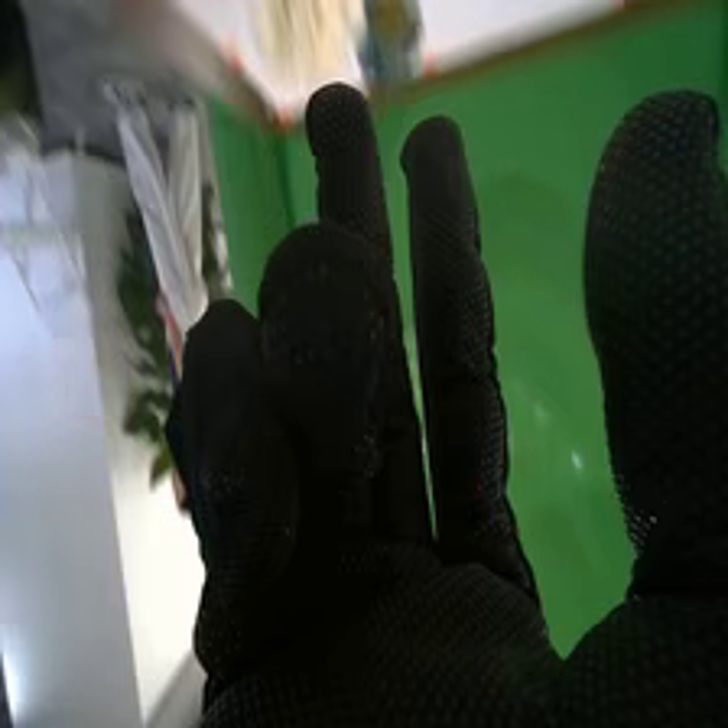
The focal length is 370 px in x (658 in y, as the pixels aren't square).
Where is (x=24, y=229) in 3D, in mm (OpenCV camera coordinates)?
(-2220, -481, 2357)

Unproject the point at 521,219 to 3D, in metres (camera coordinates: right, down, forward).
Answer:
(0.491, -0.255, 1.167)

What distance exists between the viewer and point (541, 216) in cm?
115.9

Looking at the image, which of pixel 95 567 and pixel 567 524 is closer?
pixel 567 524

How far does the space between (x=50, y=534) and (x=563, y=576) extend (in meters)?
3.117

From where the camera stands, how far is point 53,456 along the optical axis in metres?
2.459

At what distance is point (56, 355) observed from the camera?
2416 millimetres

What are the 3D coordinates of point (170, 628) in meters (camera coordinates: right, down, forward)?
(-1.512, 1.157, 2.797)

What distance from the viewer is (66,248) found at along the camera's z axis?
237.5cm

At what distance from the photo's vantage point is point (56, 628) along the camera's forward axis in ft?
8.331

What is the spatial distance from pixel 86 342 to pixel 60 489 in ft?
1.978

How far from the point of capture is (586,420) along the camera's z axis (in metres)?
1.199

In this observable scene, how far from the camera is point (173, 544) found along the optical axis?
9.423 ft

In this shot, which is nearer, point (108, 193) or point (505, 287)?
point (505, 287)

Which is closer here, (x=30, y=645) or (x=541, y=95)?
(x=541, y=95)

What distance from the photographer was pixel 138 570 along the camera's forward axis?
2596 mm

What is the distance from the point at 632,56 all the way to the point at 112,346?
3004mm

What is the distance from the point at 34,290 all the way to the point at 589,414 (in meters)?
3.173

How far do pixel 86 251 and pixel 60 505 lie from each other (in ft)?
3.243

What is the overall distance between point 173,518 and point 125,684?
0.687 metres

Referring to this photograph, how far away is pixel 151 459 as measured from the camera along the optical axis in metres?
2.753
